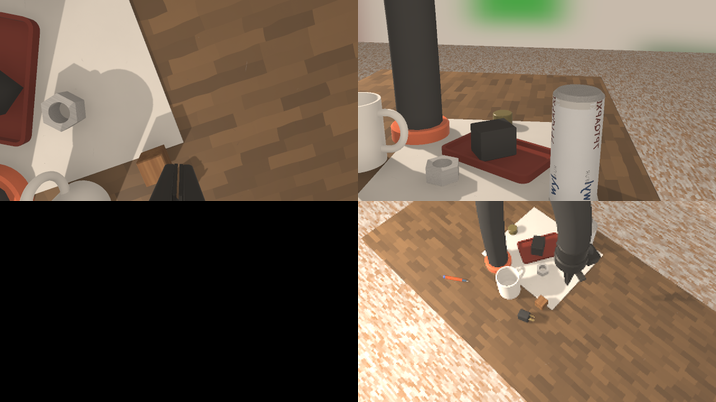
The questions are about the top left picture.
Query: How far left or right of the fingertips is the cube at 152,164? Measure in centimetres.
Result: 3.0 centimetres to the left
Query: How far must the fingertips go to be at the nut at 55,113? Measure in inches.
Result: 7.6 inches
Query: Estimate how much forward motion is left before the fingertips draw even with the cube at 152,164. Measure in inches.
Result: 4.1 inches
